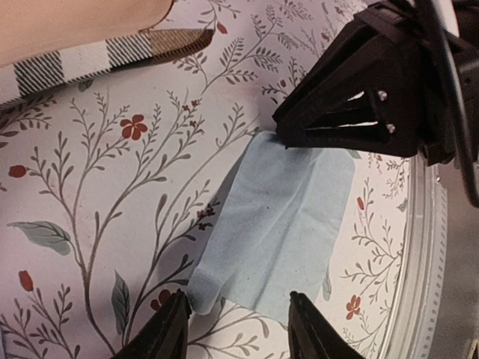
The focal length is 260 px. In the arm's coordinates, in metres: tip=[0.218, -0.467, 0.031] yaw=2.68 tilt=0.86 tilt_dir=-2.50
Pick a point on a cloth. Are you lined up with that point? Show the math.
Cloth: at (284, 225)
Where the gripper would land, going straight down: (220, 298)
Offset right in the image: about 0.044 m
Offset up in the image: about 0.037 m
Image right, in the arm's axes = (cos(yaw), sin(yaw)) = (cos(2.68), sin(2.68)) = (-0.895, 0.445)
Image up, in the arm's axes = (-sin(yaw), cos(yaw)) = (-0.445, -0.895)
Move = offset right * image right + offset up * image up = 0.044 * (-0.895, 0.445) + 0.037 * (-0.445, -0.895) = (-0.056, -0.014) m
Goal = tip + move = (0.218, -0.467) + (-0.056, -0.014) = (0.162, -0.481) m
Distance to move = sqrt((-0.056)^2 + (-0.014)^2) = 0.058 m
Lined up (within 0.02 m)? 0.058 >= 0.02, so no
